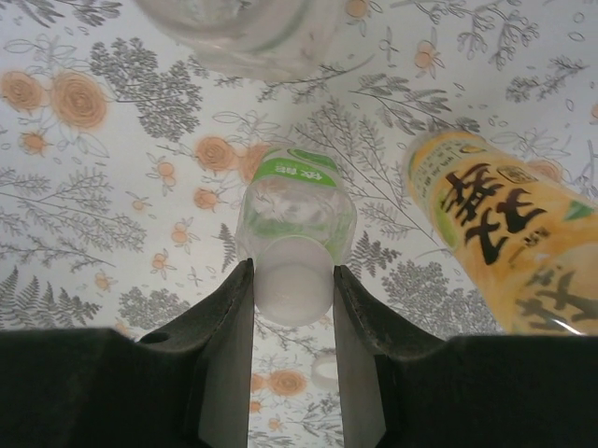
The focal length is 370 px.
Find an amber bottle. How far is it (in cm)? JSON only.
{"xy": [505, 233], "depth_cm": 14.9}
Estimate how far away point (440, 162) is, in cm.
22.8
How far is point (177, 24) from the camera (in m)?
0.249
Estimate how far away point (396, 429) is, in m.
0.064
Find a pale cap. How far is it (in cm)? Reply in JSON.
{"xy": [294, 294], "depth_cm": 14.2}
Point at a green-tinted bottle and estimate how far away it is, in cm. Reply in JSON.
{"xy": [294, 215], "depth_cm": 16.3}
